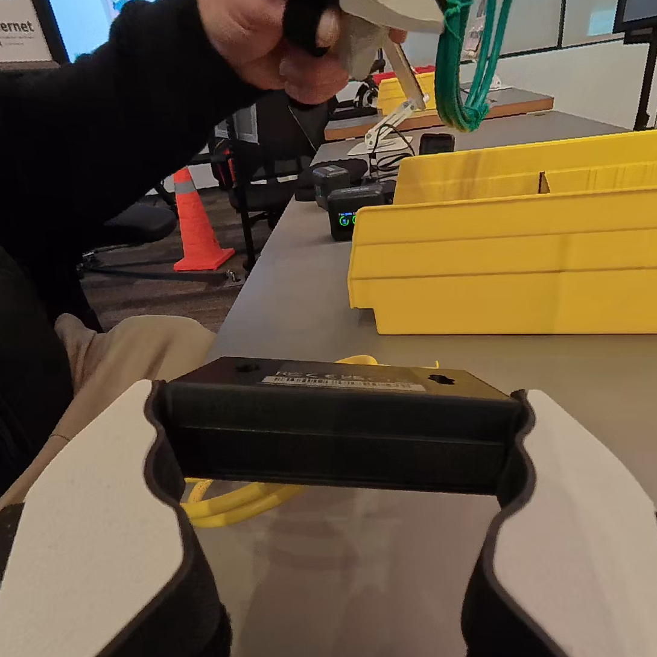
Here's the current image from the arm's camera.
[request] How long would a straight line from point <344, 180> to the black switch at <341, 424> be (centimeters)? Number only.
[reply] 78.8
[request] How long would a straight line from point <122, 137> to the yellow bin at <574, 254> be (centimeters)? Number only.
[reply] 34.9
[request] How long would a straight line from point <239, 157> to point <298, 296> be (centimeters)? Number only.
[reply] 148.4
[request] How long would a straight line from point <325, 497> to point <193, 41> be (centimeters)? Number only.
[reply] 32.1
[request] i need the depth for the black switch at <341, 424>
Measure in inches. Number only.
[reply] 4.3
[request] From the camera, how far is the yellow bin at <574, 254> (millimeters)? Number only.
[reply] 338
